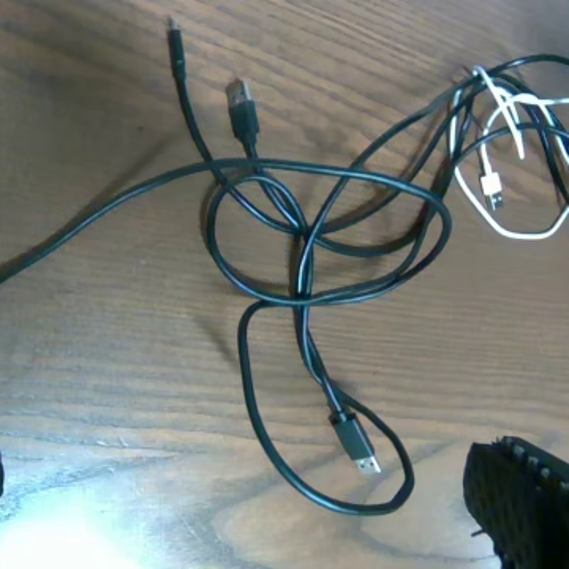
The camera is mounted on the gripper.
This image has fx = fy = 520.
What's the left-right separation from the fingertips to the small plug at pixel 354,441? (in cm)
right by 7.0
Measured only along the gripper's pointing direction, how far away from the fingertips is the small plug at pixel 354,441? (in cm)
16.3
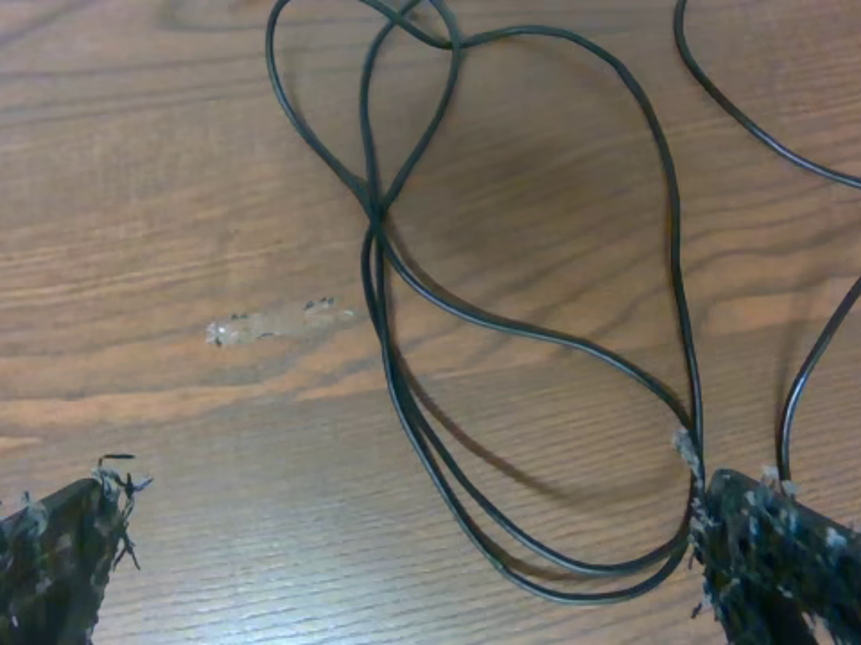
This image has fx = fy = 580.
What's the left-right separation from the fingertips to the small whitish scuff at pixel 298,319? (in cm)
left by 5.5
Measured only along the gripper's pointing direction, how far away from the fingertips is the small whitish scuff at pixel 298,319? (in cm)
22.2
